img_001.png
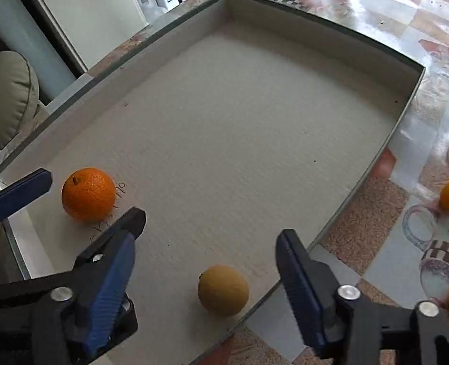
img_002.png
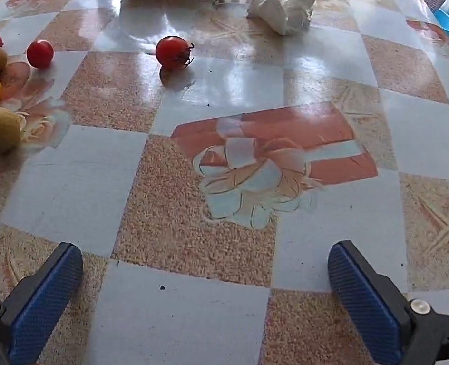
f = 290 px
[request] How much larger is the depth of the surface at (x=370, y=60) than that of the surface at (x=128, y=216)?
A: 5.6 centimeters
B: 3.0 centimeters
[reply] A
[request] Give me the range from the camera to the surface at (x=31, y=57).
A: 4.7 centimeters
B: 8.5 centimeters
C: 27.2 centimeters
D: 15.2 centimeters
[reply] D
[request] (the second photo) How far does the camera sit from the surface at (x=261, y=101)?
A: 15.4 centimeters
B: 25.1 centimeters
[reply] A
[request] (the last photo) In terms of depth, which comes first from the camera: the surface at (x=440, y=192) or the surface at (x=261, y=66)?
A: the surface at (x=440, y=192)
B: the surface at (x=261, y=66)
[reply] A
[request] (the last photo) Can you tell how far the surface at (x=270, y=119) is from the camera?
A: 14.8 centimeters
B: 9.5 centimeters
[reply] A
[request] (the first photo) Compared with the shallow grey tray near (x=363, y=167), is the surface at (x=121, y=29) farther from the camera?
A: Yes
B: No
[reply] A
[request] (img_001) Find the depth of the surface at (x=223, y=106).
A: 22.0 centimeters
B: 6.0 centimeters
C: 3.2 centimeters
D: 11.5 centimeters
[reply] A
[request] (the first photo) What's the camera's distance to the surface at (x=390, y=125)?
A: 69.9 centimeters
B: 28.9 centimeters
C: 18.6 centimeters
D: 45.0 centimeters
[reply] C
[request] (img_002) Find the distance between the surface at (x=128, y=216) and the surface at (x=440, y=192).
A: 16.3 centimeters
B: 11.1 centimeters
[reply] A
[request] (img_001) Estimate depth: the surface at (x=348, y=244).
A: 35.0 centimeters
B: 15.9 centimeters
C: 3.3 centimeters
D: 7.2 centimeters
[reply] B
